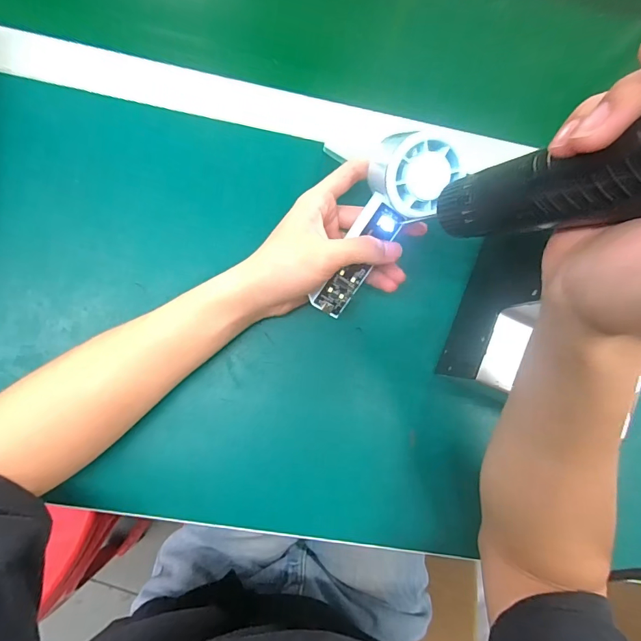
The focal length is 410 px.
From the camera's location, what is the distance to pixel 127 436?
12.64 inches

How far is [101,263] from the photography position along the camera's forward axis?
1.147ft

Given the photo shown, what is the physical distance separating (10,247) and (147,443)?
0.652ft

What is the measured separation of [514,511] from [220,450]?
225mm

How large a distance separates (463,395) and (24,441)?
0.332 m

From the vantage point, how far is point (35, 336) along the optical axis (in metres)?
0.339

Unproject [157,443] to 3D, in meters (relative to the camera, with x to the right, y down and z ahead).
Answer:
(-0.132, 0.100, 0.330)

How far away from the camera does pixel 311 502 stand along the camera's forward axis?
351 millimetres

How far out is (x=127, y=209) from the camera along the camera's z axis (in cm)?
35.8

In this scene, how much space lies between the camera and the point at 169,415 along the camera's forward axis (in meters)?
0.336

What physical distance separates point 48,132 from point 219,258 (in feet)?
0.605

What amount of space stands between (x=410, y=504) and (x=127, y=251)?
13.08 inches

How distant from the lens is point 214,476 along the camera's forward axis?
13.34 inches

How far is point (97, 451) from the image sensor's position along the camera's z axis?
0.304 metres

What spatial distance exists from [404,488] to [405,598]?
0.628 ft

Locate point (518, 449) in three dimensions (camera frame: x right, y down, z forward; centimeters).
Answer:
(12.0, 7.8, 24.8)

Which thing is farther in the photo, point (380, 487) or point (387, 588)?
point (387, 588)

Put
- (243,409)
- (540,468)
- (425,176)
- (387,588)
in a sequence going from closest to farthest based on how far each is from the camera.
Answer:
(540,468) < (425,176) < (243,409) < (387,588)

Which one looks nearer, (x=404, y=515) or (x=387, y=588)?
(x=404, y=515)

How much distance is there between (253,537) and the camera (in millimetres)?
477

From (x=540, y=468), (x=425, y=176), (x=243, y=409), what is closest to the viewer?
(x=540, y=468)

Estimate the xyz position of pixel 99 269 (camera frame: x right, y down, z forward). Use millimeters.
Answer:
(-189, -44, 349)
